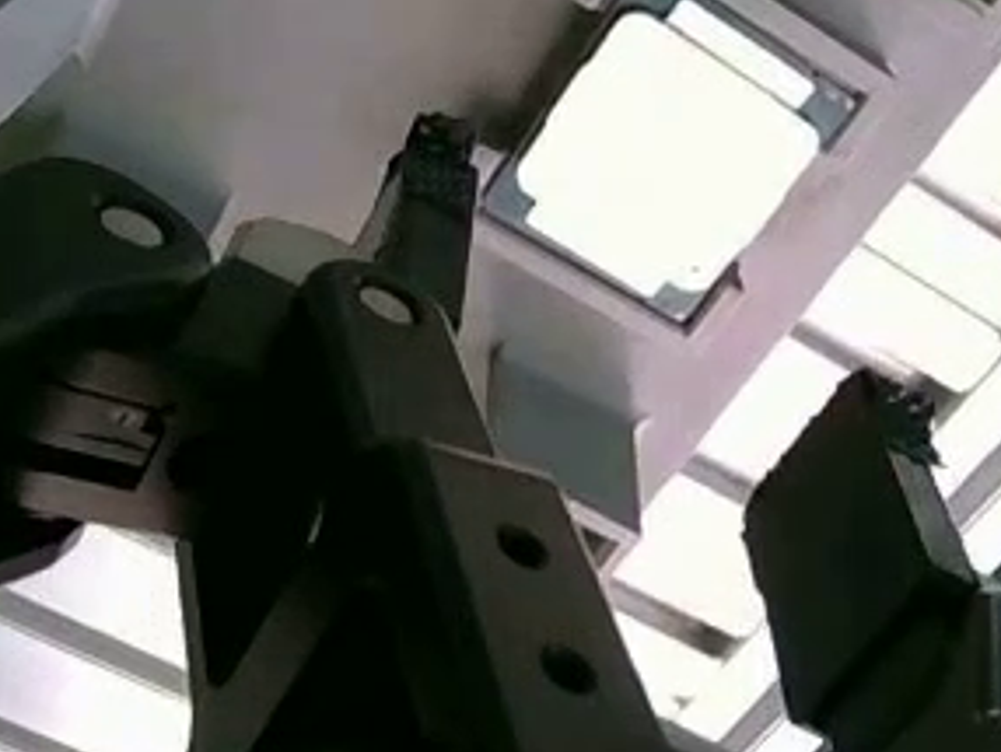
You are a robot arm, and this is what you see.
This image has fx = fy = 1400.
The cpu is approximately 0.043 m in width.
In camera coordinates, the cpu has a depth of 0.244 m.
